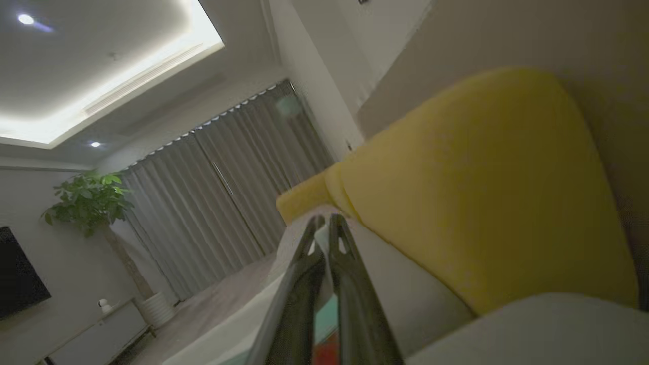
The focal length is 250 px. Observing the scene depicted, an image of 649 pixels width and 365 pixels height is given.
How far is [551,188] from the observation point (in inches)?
15.71

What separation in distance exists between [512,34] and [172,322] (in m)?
3.52

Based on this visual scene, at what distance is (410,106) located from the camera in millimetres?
939

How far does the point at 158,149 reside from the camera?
3.46 m

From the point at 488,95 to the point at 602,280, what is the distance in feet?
1.28

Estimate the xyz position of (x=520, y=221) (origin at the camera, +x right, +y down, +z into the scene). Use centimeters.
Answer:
(32.1, 3.0, 40.3)

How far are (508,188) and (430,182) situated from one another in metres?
0.12

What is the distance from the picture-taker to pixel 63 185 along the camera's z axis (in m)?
2.59

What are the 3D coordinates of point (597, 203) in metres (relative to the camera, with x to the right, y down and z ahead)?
(0.472, 0.000, 0.412)

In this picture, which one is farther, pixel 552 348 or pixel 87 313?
pixel 87 313

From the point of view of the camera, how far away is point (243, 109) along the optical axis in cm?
352.7

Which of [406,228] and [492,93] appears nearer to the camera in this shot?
[492,93]

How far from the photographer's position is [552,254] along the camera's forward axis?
1.348ft

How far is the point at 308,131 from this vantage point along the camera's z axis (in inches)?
142.06

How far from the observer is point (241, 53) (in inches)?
116.22

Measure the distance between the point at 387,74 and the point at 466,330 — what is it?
92.9 cm

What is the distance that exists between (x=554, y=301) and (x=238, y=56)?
3.53 meters

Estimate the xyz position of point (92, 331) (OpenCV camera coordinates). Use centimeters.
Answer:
(-191.3, 105.8, 196.5)

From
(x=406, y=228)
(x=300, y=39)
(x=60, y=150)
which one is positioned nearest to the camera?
(x=406, y=228)

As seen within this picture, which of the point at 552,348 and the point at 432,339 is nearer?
the point at 552,348

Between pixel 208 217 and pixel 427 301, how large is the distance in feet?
11.87

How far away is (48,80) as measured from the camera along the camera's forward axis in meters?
2.00

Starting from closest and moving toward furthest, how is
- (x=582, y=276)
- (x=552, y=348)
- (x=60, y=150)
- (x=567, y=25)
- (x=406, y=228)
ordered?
(x=552, y=348), (x=567, y=25), (x=582, y=276), (x=406, y=228), (x=60, y=150)
